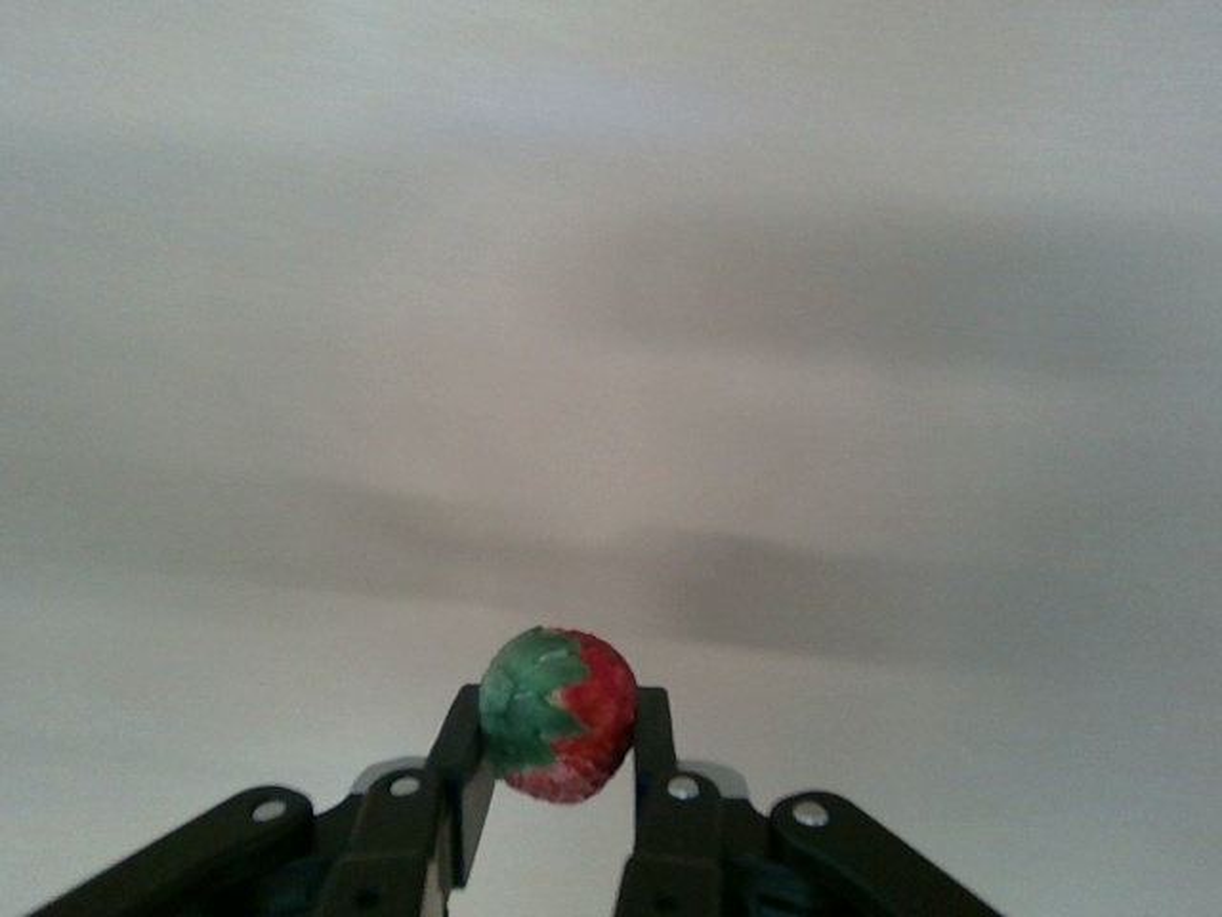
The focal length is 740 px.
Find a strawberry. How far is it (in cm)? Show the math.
Location: (558, 688)
Opposite edges: (543, 800), (567, 632)
Apparent size = √((567 - 543)² + (800 - 632)²) = 170 px
Real size ≈ 3.1 cm
Depth = focal length × real size / apparent size = 740 × 3.1 / 170 = 13.5 cm
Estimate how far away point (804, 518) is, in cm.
21.7
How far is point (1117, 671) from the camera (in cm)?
22.7
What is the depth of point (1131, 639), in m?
0.222
